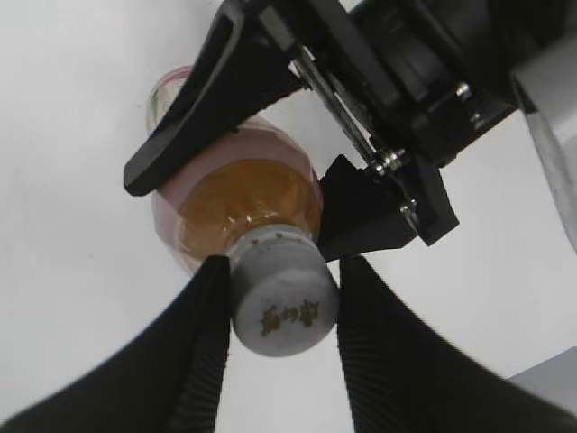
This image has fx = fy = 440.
- Camera distance of the cap at column 284, row 306?
- 11.1 cm
